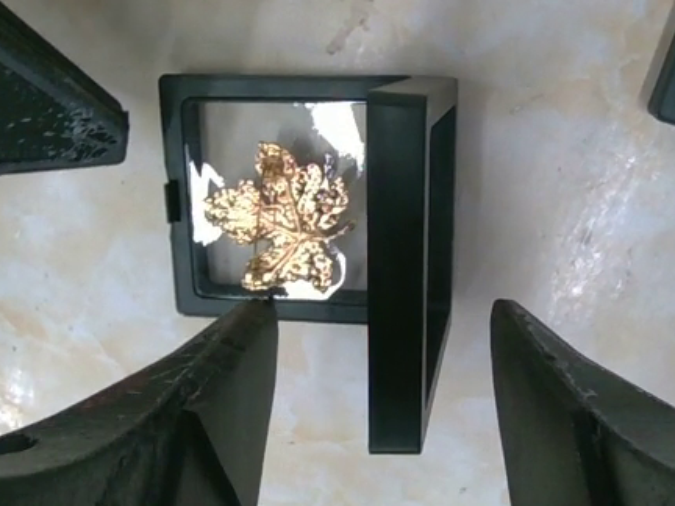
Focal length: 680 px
The distance between the camera and the spot at [602, 336] comes out to 19 cm.
The distance from the camera to the spot at [574, 266] is 19 cm.
The spot at [224, 352] sits 11 cm from the camera.
